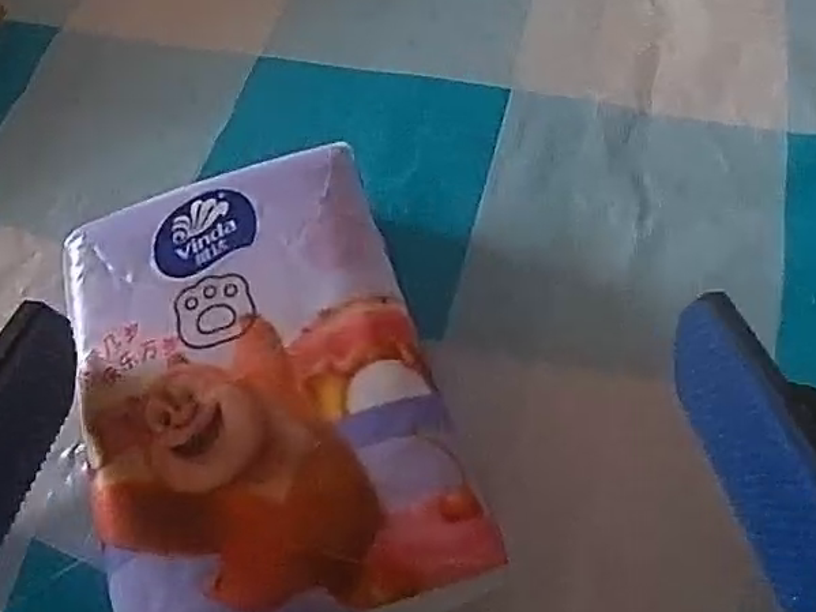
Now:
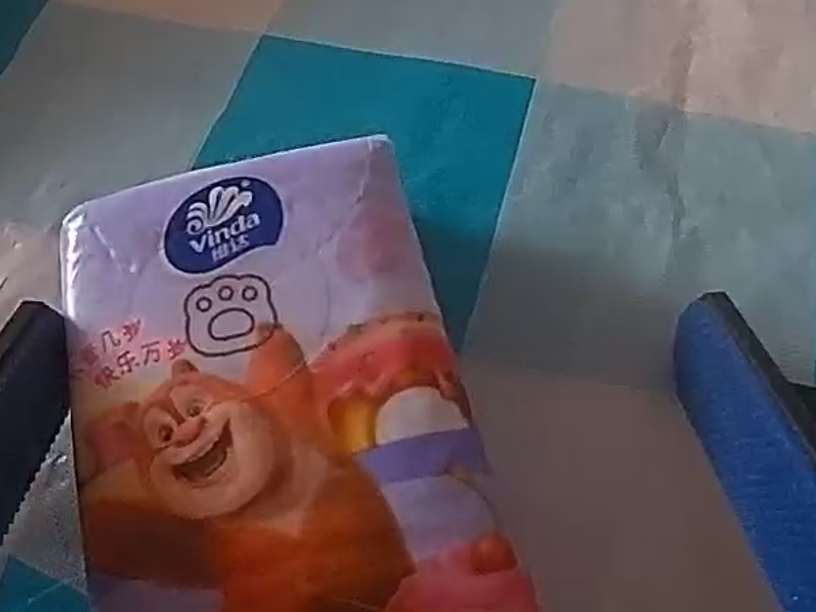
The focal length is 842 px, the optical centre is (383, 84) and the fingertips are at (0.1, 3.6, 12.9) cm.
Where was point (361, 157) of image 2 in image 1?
[324, 163]
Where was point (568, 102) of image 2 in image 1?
[538, 108]
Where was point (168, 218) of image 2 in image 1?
[156, 231]
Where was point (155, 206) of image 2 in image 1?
[145, 222]
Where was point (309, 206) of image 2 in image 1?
[278, 209]
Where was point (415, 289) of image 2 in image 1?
[377, 276]
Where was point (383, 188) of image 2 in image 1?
[343, 189]
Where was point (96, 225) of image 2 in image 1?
[94, 243]
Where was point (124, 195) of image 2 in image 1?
[119, 214]
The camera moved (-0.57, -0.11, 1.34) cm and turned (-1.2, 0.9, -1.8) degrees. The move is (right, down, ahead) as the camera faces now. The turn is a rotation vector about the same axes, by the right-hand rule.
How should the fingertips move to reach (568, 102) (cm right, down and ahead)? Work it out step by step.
Same point in image 1: (538, 108)
Lens distortion: small
With the camera's turn undone = (538, 108) rotated by (1.2, -0.9, 1.8) degrees = (524, 95)
Disparity in x = 524 - 568 = -44 px
Pixels from centre = 524 - 383 = 141 px
Depth = (focal length * move right - pixels from centre * move ahead) / disparity = (842 * (-0.57) - 141 * 1.34) / (-44) = (-479.94 - 188.94) / (-44) = -668.88 / (-44) = 15.2 cm
Right of the camera = (x - centre x) * depth / focal length = (568 - 383) * 15.2 / 842 = 3.3 cm
Down from the camera = (y - centre y) * depth / focal length = (102 - 84) * 15.2 / 842 = 0.3 cm
Offset = (right, down, depth) - fingertips = (3.3, 0.3, 15.2) - (0.1, 3.6, 12.9) = (3.2, -3.3, 2.3) cm
Between the fingers? no
